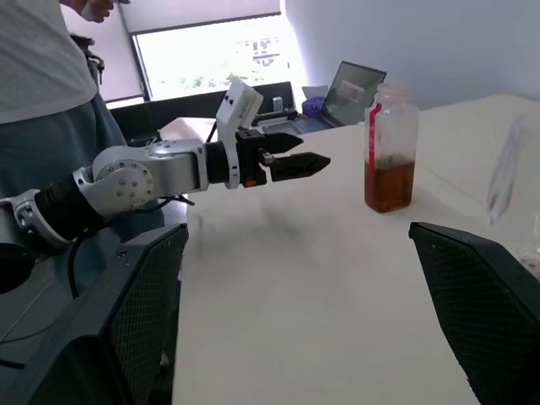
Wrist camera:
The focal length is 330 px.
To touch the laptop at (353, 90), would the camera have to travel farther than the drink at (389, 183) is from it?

Yes

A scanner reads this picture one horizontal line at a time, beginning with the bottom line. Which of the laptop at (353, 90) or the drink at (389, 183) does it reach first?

The drink

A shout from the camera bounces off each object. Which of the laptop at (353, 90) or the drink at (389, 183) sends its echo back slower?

The laptop

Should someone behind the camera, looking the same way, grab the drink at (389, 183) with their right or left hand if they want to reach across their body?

Left

